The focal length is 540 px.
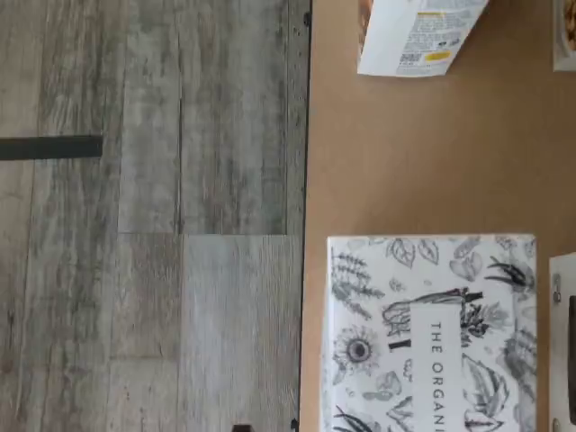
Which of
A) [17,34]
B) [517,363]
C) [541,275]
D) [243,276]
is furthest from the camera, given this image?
[17,34]

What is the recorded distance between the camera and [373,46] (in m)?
0.315

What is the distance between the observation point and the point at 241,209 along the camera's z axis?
432mm

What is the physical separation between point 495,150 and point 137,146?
27.2 cm

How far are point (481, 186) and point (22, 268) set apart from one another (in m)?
0.351

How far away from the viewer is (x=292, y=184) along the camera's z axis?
0.433 metres

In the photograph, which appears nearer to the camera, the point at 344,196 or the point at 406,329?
the point at 406,329

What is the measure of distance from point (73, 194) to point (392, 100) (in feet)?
0.858

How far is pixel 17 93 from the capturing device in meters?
0.451

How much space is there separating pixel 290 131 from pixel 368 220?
12.3 cm

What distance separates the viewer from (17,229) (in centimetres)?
43.7

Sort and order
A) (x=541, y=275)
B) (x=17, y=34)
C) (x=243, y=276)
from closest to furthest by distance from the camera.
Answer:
1. (x=541, y=275)
2. (x=243, y=276)
3. (x=17, y=34)

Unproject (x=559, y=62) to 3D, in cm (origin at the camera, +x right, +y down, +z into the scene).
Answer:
(16.8, -10.4, 34.9)

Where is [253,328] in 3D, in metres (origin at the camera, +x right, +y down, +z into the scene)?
(-0.033, 0.080, 0.420)

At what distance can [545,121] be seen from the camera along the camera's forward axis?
355 millimetres

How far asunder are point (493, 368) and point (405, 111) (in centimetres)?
23.3

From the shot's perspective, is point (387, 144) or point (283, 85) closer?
point (387, 144)

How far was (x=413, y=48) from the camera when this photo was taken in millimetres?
313

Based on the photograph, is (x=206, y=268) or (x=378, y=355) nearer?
(x=378, y=355)

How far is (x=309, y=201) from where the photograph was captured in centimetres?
35.7

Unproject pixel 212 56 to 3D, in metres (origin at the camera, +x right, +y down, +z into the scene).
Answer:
(-0.068, -0.139, 0.447)

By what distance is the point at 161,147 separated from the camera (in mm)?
439

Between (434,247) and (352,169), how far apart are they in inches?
7.68
